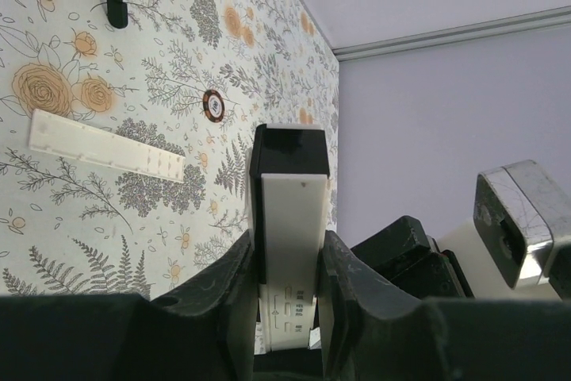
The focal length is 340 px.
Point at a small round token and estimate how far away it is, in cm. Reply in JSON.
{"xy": [213, 103], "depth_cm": 41.6}
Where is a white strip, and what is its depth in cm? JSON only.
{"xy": [64, 138], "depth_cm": 25.0}
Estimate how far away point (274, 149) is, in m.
0.10
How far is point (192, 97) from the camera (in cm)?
38.4
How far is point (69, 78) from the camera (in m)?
0.26
